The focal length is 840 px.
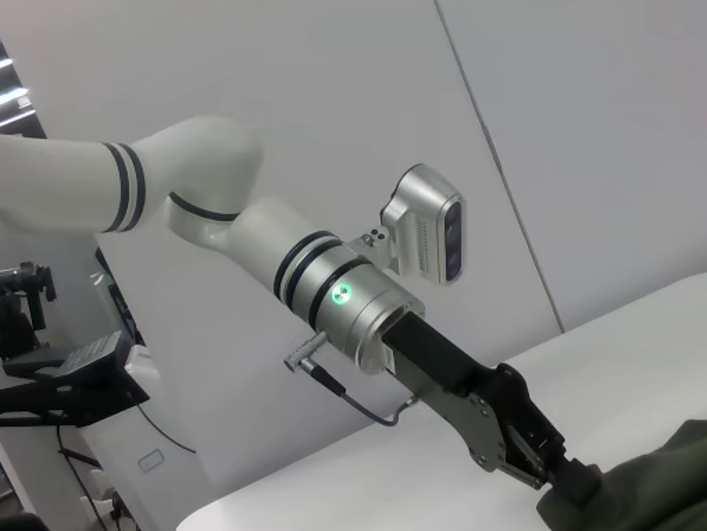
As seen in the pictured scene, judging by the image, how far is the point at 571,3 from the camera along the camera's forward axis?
87.4cm

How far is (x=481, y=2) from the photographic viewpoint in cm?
85.5

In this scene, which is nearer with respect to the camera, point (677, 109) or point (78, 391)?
point (677, 109)

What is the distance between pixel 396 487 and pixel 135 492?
123.8 cm

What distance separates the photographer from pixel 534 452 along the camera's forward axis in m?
0.493

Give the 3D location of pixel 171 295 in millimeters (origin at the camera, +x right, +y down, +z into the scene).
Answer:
(-179, 29, 822)

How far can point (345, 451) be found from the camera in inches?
32.46

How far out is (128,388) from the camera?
1.768 metres

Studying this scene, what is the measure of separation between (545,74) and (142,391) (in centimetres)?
119.4

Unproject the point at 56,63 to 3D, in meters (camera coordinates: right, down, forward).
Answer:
(-0.274, -0.187, 0.780)

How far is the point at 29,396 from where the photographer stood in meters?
1.687

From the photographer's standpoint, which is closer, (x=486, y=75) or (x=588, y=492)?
(x=588, y=492)

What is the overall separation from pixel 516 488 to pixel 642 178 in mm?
439

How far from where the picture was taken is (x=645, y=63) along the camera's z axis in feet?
2.943

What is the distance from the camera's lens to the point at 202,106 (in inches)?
31.87

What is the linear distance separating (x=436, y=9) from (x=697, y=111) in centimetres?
30.6

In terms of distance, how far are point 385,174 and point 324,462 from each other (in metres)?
0.293

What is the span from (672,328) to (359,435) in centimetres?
31.7

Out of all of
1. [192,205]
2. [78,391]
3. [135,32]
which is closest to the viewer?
[192,205]

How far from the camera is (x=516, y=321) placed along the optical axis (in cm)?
90.2

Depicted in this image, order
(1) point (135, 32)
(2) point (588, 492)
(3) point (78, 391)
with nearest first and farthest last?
(2) point (588, 492), (1) point (135, 32), (3) point (78, 391)

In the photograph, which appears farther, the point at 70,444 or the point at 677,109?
the point at 70,444

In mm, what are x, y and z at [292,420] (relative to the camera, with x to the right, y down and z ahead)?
(-63, 159, 860)
